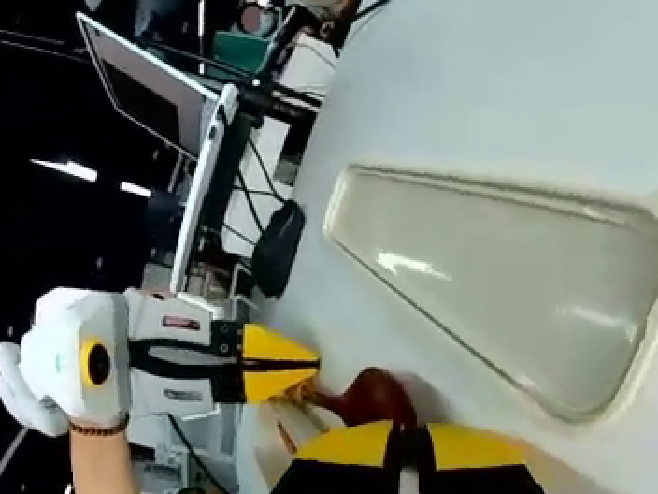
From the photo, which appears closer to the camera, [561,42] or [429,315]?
[561,42]

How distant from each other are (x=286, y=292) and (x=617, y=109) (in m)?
0.33

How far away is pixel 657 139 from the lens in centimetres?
6.8

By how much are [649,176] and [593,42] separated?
0.186ft

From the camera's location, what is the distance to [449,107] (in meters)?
0.17

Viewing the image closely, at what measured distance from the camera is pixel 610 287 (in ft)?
0.24

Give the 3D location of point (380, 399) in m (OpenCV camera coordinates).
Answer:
(0.017, 0.055, 0.135)

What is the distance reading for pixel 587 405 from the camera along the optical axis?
7.1cm

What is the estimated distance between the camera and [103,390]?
0.19m

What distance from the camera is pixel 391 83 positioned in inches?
10.51

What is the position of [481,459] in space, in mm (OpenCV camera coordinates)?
(33, 50, 77)

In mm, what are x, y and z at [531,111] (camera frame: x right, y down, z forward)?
(68, -48, 117)

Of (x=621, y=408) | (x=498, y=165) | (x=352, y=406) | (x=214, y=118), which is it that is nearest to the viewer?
(x=621, y=408)

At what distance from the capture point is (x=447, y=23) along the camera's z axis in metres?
0.21

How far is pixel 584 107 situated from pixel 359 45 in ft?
1.23

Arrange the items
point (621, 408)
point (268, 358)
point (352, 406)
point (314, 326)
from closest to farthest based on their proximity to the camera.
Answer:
1. point (621, 408)
2. point (352, 406)
3. point (268, 358)
4. point (314, 326)

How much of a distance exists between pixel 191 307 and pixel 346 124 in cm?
21.4

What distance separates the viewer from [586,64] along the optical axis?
0.314ft

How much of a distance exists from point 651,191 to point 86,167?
457.0cm

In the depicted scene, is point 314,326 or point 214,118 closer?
point 314,326

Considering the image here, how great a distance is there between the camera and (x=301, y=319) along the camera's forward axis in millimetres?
310

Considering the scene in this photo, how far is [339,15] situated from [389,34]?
70.90 inches

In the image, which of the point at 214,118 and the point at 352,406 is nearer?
the point at 352,406
